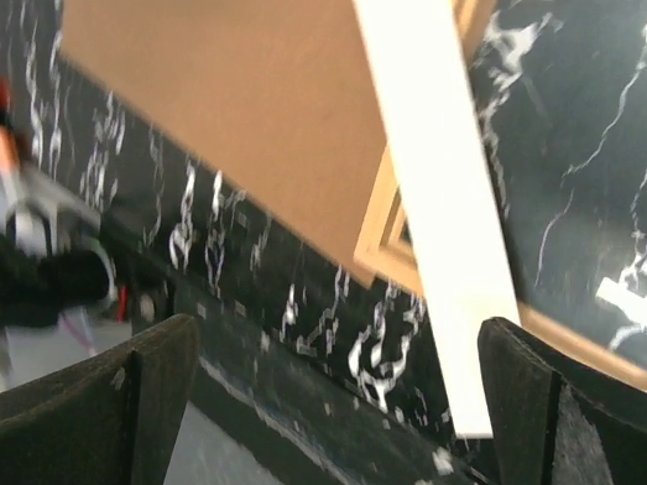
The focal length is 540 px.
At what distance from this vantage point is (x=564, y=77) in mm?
252

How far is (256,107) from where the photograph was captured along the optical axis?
38.5 cm

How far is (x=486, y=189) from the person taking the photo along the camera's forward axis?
0.276m

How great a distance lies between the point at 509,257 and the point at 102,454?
23.7cm

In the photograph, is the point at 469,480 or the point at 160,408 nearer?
the point at 160,408

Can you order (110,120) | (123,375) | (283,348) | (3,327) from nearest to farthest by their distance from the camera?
(123,375) < (283,348) < (3,327) < (110,120)

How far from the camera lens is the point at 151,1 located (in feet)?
1.440

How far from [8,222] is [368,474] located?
0.519m

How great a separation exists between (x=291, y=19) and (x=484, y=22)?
133mm

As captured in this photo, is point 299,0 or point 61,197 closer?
point 299,0

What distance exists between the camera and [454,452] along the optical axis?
331mm

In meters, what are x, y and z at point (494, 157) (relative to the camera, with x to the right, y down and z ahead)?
(0.091, -0.045, 0.281)

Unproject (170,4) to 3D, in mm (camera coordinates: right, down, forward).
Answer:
(-116, -181, 425)

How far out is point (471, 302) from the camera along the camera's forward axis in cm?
28.7

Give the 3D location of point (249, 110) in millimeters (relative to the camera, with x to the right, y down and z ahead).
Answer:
(-52, -93, 390)

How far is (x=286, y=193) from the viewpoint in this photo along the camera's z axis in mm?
381

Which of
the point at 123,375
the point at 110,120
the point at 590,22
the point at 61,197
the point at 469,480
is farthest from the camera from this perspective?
the point at 61,197

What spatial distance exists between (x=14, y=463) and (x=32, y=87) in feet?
2.024

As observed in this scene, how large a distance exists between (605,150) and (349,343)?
0.672 ft

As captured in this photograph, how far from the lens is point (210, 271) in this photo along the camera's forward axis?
454 millimetres

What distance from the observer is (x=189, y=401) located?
0.510 meters

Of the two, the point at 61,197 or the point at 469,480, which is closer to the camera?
the point at 469,480

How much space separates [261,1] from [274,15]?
0.046 feet
